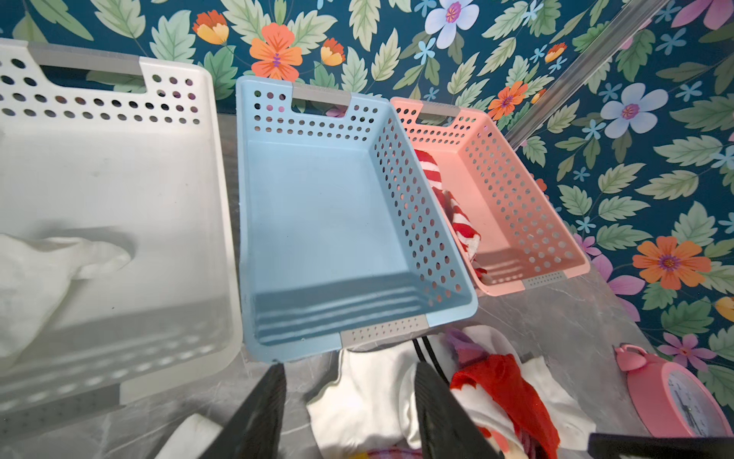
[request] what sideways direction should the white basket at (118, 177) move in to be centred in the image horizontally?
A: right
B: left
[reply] A
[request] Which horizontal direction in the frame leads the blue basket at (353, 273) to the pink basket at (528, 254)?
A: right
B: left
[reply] A
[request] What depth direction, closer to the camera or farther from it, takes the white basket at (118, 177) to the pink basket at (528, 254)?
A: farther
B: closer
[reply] A
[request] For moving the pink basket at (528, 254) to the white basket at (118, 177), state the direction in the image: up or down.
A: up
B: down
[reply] A
